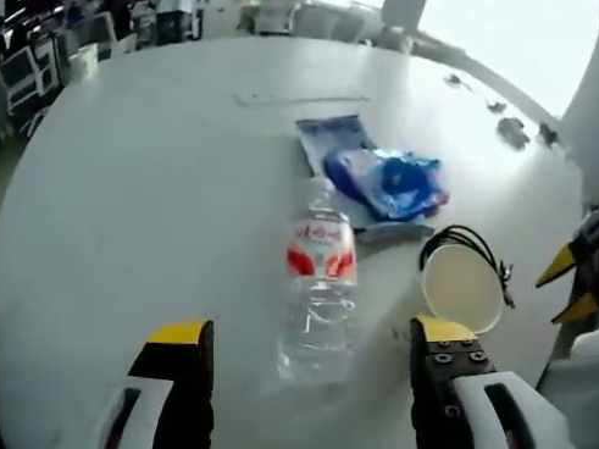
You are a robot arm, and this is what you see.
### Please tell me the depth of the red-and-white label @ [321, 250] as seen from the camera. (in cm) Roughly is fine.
Approx. 17 cm

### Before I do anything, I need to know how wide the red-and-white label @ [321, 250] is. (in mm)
Approx. 46 mm

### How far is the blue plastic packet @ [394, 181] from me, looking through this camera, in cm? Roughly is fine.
Approx. 29 cm

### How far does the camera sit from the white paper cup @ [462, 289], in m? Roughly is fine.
Approx. 0.17 m

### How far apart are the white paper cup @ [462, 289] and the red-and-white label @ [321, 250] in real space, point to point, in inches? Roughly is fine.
Approx. 5 in

